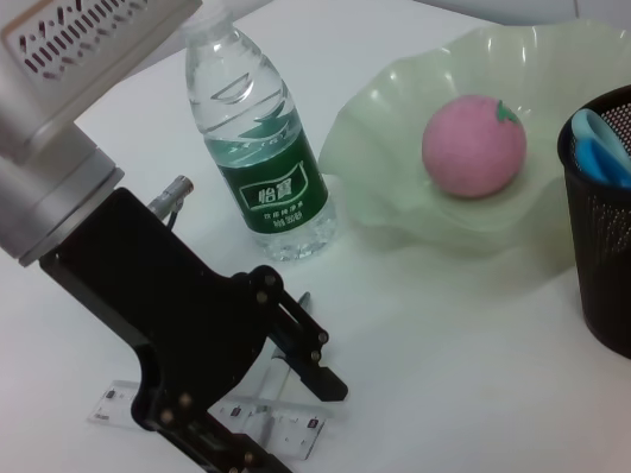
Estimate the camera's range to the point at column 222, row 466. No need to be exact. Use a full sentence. Seen from the camera, the point at column 222, row 466 lies at a depth of 287 millimeters.
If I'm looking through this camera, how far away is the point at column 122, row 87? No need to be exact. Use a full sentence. From the viewpoint of this photo, the point at column 122, row 87 is 821 millimeters away.
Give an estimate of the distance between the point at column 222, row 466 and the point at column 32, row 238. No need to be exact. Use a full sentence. The real-world distance between the point at column 222, row 466 and the point at column 32, row 238 is approximately 114 millimeters.
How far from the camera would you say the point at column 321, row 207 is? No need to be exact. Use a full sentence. The camera depth at the point at column 321, row 207 is 461 millimeters.
